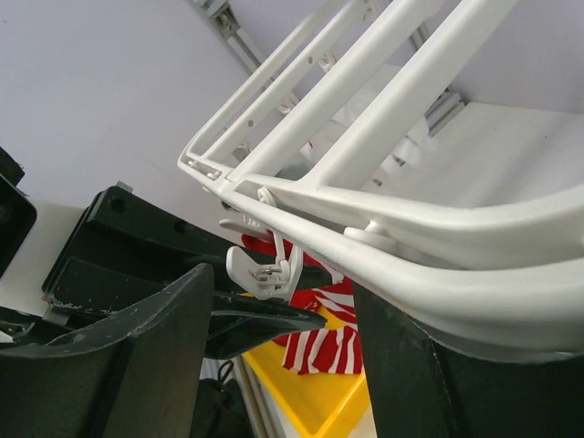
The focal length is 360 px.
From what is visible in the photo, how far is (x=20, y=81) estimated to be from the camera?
55.0cm

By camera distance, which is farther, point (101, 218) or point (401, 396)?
point (101, 218)

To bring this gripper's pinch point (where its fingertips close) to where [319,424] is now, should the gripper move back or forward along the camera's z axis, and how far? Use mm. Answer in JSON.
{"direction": "forward", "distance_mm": 337}

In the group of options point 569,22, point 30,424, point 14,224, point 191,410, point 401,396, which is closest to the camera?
point 30,424

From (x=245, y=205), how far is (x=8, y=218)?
0.356 feet

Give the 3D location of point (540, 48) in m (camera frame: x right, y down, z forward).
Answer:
(0.393, -0.274, 0.559)

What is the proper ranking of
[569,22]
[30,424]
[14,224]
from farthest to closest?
[569,22], [14,224], [30,424]

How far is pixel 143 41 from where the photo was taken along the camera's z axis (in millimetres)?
589

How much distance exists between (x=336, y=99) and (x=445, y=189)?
53.6 centimetres

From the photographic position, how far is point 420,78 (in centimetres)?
13.7

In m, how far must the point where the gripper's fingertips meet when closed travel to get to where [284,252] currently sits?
0.022

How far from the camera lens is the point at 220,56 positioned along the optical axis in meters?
0.636

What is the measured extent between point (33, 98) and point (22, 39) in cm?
8.3

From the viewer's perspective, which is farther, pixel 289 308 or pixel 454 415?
pixel 289 308

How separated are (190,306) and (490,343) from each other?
0.272ft

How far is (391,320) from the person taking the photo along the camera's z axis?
0.306ft

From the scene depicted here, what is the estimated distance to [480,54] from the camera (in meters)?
0.666

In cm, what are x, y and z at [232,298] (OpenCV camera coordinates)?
(-2.8, 3.6, 16.7)

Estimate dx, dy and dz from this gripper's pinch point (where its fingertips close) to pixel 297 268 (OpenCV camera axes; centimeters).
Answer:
(0.7, 0.2, 2.0)

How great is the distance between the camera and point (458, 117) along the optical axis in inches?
30.91

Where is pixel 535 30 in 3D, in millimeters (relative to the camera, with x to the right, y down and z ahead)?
(374, -294, 544)

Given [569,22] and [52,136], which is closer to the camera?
[569,22]

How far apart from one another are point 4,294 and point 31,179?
557 mm

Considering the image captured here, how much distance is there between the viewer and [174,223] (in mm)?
185

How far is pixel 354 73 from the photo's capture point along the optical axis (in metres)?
0.196

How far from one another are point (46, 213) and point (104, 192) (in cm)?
3.2

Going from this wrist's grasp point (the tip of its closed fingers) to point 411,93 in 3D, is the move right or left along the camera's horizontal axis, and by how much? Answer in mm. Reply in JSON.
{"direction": "right", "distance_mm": 50}
